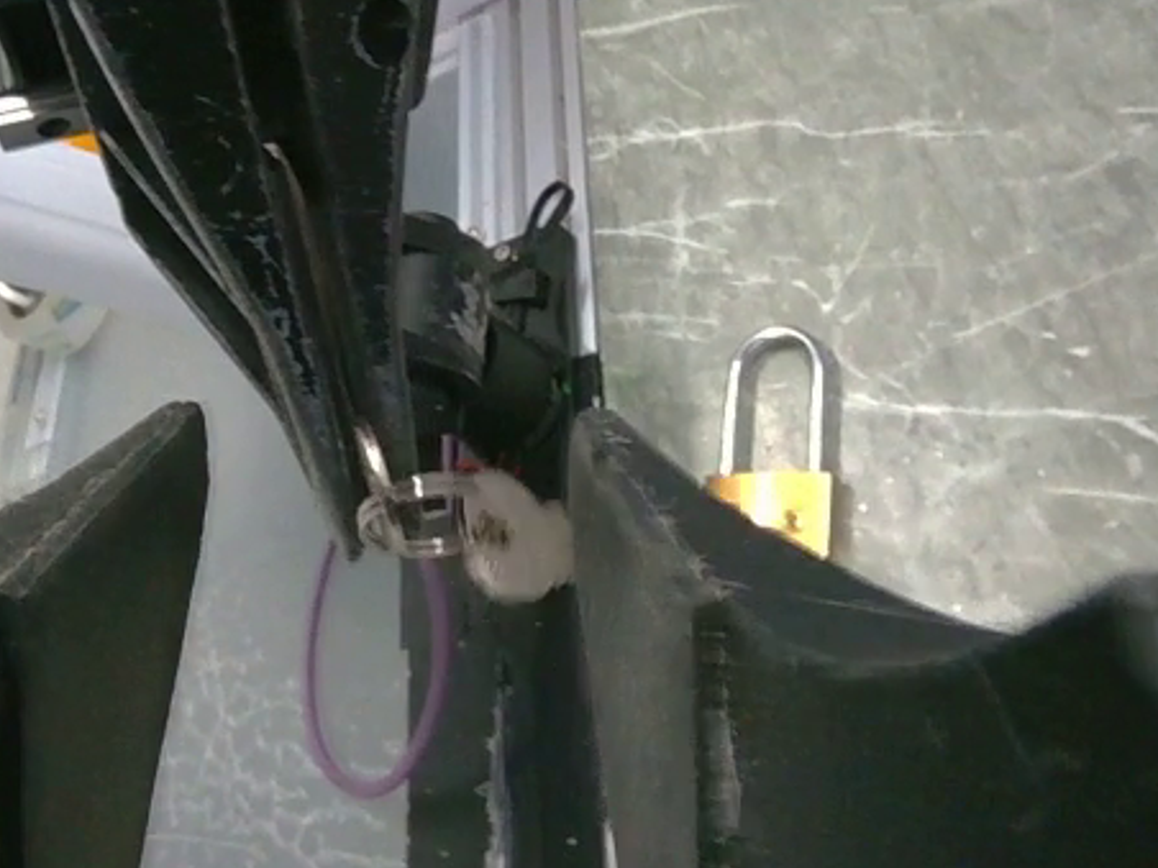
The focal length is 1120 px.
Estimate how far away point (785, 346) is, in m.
0.51
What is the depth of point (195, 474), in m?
0.15
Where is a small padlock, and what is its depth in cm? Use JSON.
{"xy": [785, 498], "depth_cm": 46.5}
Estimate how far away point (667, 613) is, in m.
0.09
